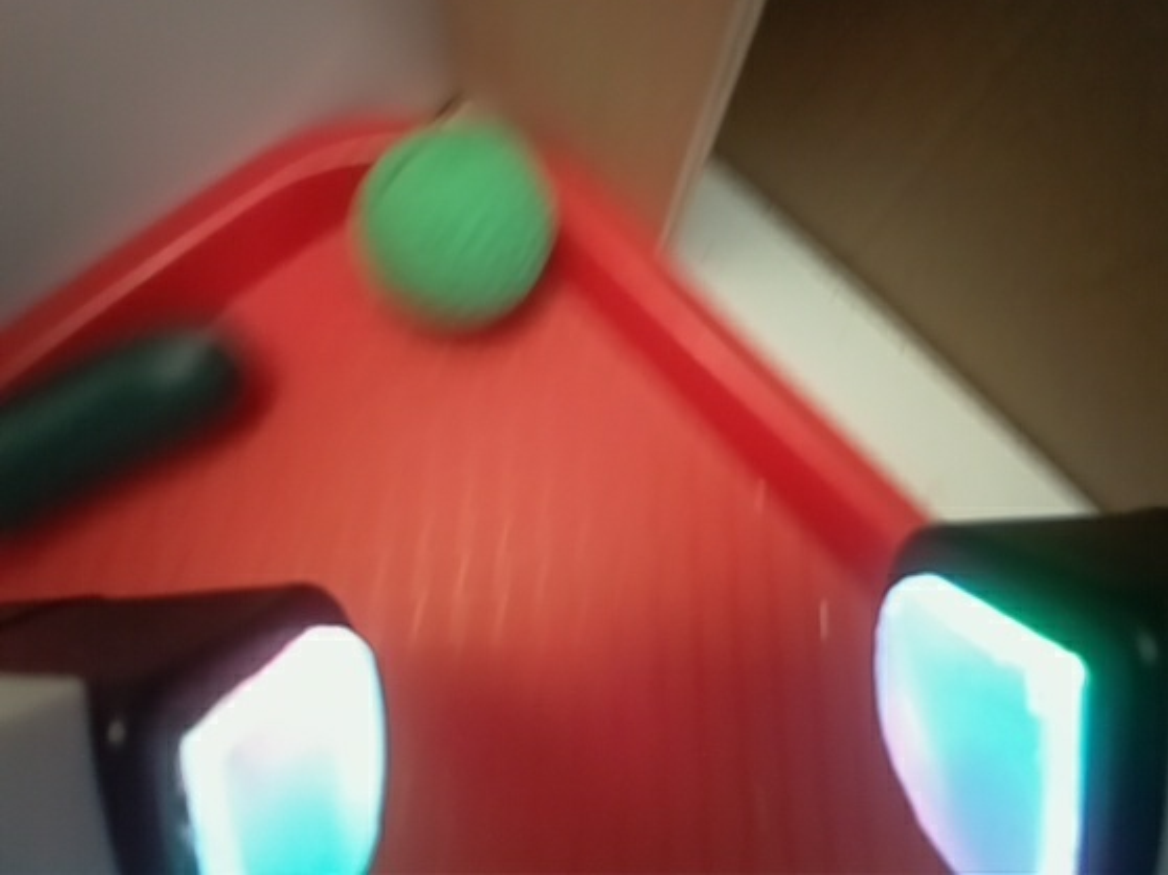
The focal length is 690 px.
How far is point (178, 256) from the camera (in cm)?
13.4
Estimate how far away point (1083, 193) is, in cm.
12.7
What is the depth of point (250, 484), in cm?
13.1
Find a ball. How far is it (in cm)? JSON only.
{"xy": [455, 222], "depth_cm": 13.0}
